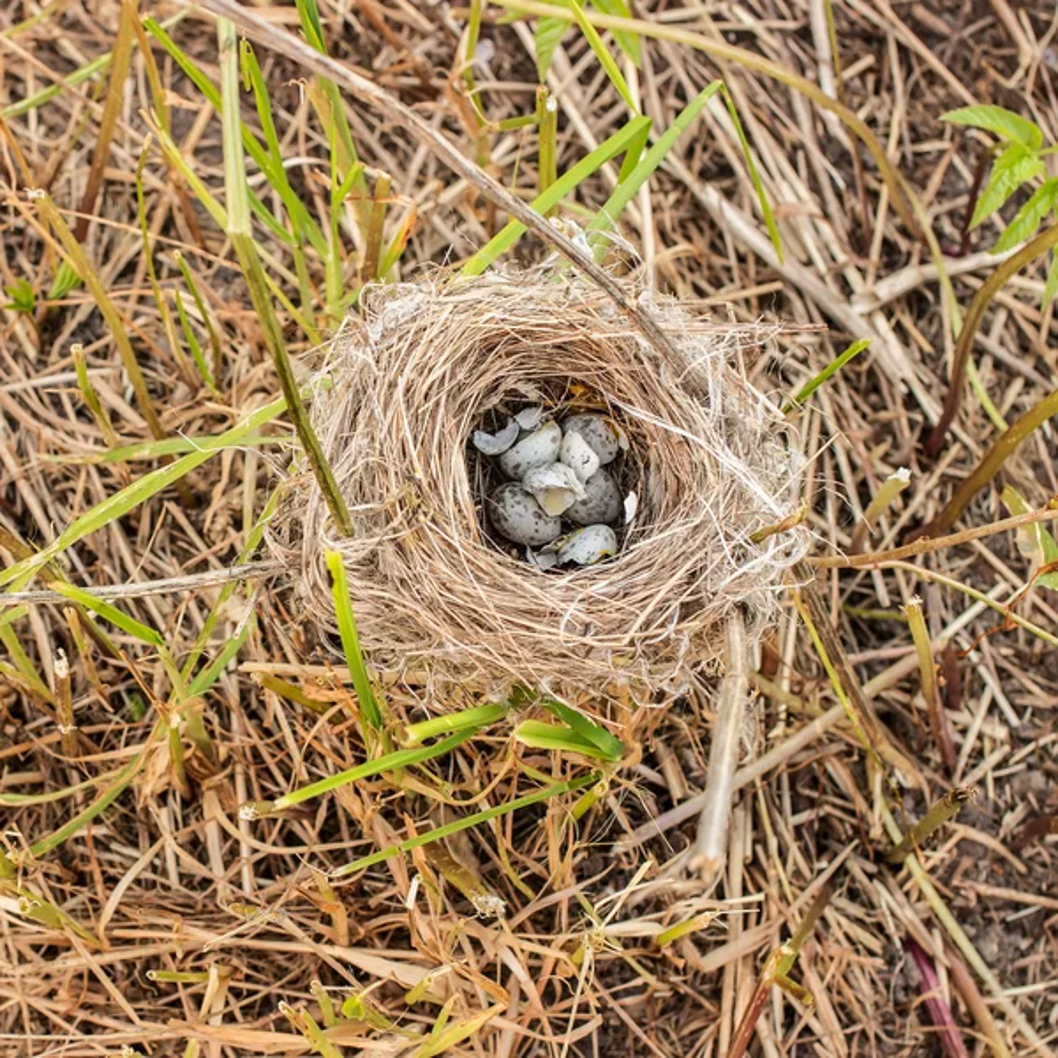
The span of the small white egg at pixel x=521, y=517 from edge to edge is 1.2 centimeters.
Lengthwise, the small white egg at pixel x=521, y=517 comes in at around 2.0 centimeters.
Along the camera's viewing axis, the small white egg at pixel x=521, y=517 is 45.5 centimeters out.
